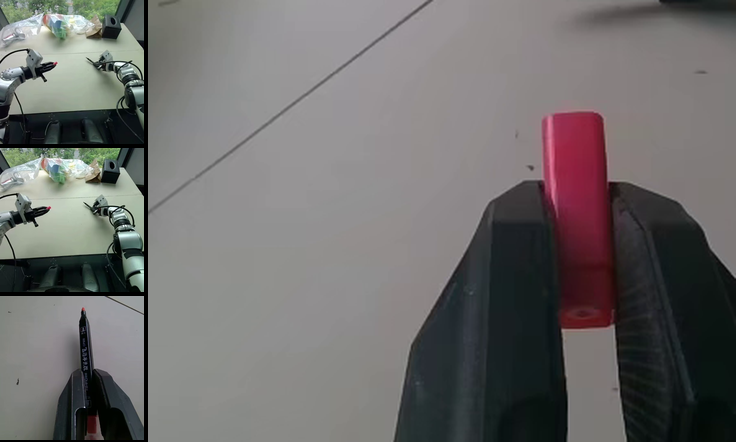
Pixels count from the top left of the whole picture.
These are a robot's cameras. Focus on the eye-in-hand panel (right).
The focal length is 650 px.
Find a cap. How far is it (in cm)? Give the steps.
Location: (578, 218)
Edges: (571, 114), (586, 328)
Apparent size = sqrt((586 - 571)^2 + (328 - 114)^2) = 215 px
True size ≈ 3.1 cm
Depth = focal length * true size / apparent size = 650 * 3.1 / 215 = 9.4 cm
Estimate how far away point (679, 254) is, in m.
0.07
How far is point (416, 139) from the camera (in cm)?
26.3
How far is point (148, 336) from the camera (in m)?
0.21
